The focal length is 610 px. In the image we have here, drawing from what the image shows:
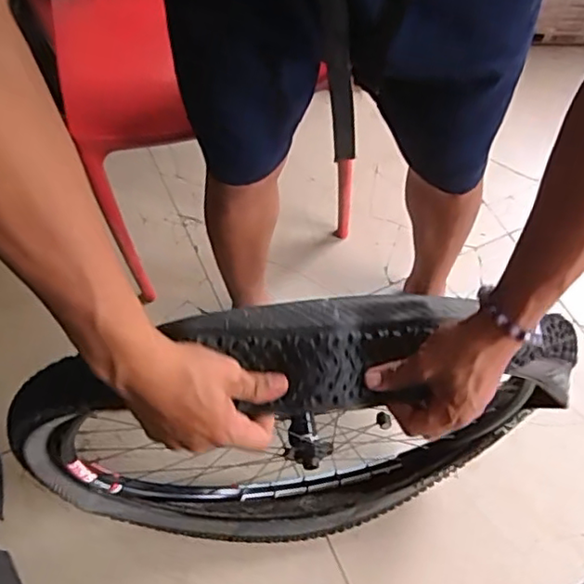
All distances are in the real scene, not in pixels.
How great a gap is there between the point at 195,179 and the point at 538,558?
1.002 meters

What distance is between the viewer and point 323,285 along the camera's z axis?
1.256 metres

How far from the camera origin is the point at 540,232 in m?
0.454

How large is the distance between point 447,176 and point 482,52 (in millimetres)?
188

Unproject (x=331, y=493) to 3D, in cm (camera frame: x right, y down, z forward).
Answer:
(6.6, 33.3, 101.4)

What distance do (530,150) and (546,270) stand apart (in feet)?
4.256

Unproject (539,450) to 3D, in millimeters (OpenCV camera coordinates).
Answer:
(417, 267, 1031)

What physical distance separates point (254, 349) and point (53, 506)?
2.262 feet

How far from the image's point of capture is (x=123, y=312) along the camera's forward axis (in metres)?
0.437

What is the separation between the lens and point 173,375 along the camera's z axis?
46.1cm

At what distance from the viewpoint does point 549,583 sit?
95.6 centimetres

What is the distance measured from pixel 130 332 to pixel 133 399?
0.057 metres

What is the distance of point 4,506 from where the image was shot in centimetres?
103.4

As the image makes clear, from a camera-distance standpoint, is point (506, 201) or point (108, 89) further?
point (506, 201)

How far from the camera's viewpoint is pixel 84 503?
2.815ft

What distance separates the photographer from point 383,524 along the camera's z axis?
3.337 feet

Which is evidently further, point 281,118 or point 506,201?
point 506,201

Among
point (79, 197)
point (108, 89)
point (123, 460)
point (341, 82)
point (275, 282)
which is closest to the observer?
point (79, 197)

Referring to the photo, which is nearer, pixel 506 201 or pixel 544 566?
pixel 544 566

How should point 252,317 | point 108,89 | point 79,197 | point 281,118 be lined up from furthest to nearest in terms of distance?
point 108,89 → point 281,118 → point 252,317 → point 79,197

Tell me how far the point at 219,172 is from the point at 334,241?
54.6 cm

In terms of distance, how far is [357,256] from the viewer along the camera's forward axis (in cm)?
127.1

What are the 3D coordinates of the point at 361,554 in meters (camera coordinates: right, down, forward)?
(0.114, 0.429, 0.999)
